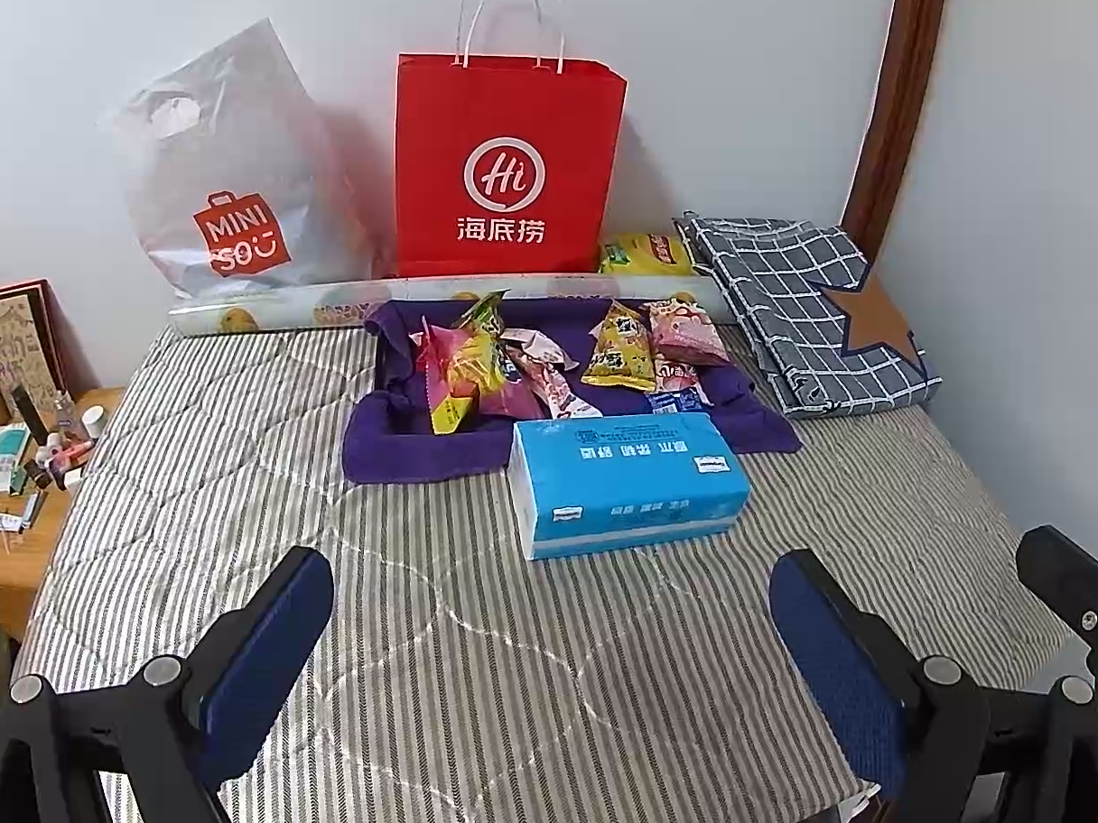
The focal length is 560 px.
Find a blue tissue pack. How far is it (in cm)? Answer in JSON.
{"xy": [629, 485], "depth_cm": 35.4}
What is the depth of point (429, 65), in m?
0.458
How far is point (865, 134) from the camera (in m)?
0.690
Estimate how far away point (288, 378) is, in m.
0.490
